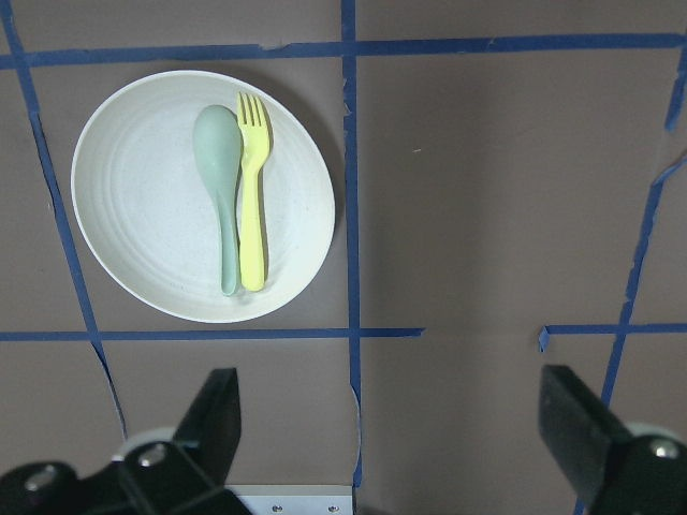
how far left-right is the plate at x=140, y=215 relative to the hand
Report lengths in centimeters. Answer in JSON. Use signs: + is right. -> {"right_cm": -18.8}
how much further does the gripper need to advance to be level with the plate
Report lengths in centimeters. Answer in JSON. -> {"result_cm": 25.0}
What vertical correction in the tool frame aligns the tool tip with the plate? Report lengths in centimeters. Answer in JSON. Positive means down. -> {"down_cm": -2.0}
